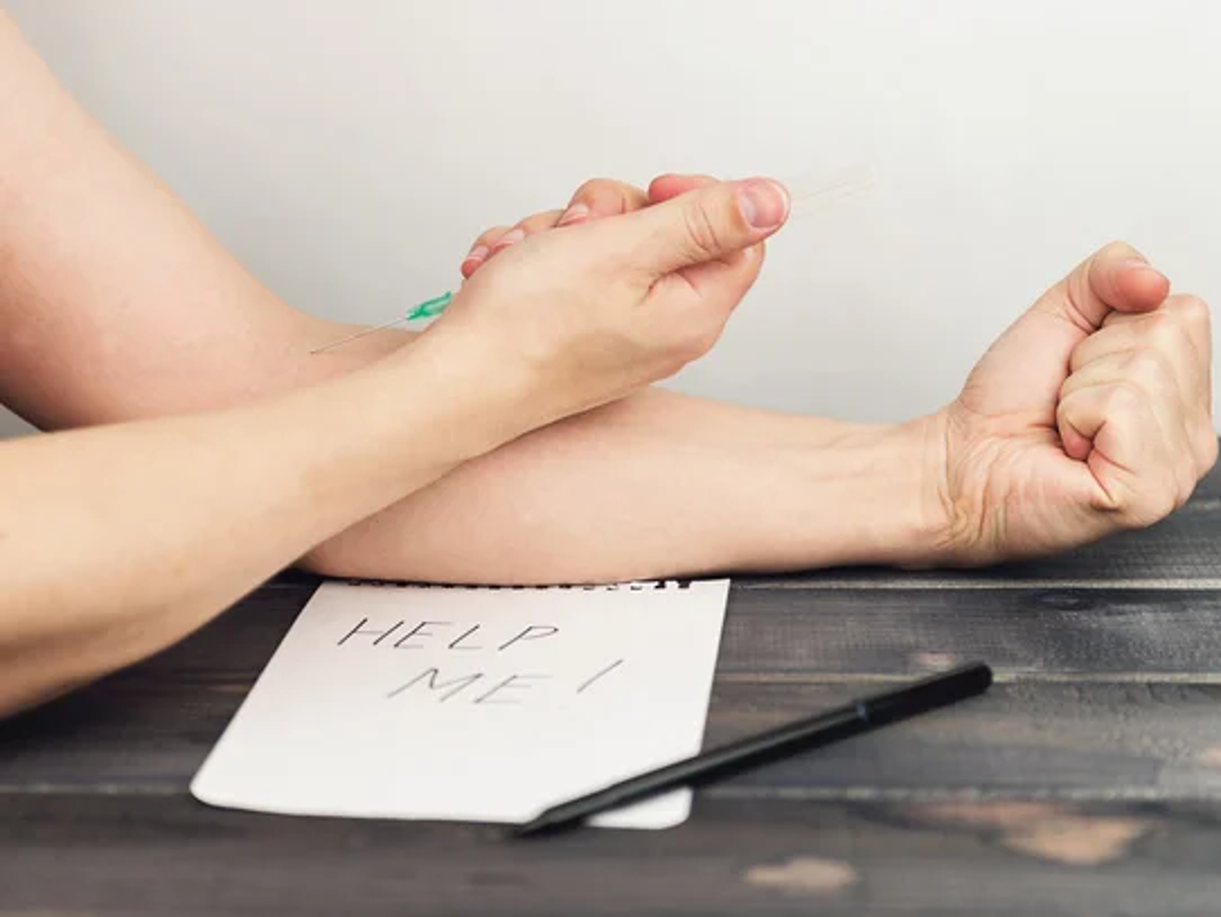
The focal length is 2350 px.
[INFO] the white paper camera depth: 63 cm.
[INFO] the syringe needle at (408, 316) z distance from camera: 72 cm.
[INFO] range to the black pen: 60 cm.
[INFO] the spot at pixel (735, 154) or the spot at pixel (14, 215) in front: The spot at pixel (14, 215).
